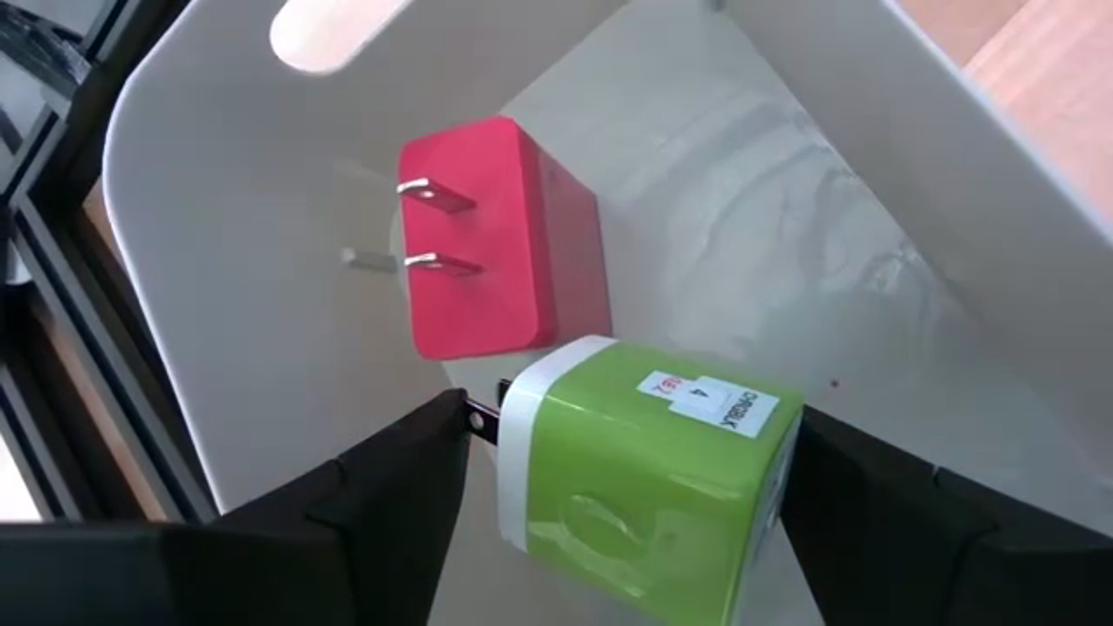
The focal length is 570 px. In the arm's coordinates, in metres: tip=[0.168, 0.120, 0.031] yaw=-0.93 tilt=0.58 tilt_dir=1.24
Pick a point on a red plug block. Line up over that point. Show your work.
Red plug block: pixel (479, 239)
Where the gripper would land: (613, 417)
Gap right in the picture ≈ -0.024 m
Gap up in the picture ≈ 0.034 m
Picture right, in the arm's axes = (cos(yaw), sin(yaw)) = (cos(-0.93), sin(-0.93)) = (0.598, -0.802)
Picture up, in the arm's axes = (-sin(yaw), cos(yaw)) = (0.802, 0.598)
Move = gap right × picture right + gap up × picture up = -0.024 × (0.598, -0.802) + 0.034 × (0.802, 0.598) = (0.013, 0.040) m
Goal = tip + move = (0.168, 0.120) + (0.013, 0.040) = (0.181, 0.160) m
Length of the move = √(0.013² + 0.040²) = 0.042 m
Already lined up (within 0.02 m)? 0.042 ≥ 0.02, so no
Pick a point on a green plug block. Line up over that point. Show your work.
Green plug block: pixel (642, 456)
Where the gripper would land: (613, 417)
Gap right in the picture ≈ 0.013 m
Gap up in the picture ≈ -0.004 m
Picture right, in the arm's axes = (cos(yaw), sin(yaw)) = (cos(-0.93), sin(-0.93)) = (0.598, -0.802)
Picture up, in the arm's axes = (-sin(yaw), cos(yaw)) = (0.802, 0.598)
Move = gap right × picture right + gap up × picture up = 0.013 × (0.598, -0.802) + (-0.004) × (0.802, 0.598) = (0.005, -0.013) m
Goal = tip + move = (0.168, 0.120) + (0.005, -0.013) = (0.173, 0.107) m
Length of the move = √(0.005² + (-0.013)²) = 0.014 m
Already lined up (within 0.02 m)? 0.014 < 0.02, so yes
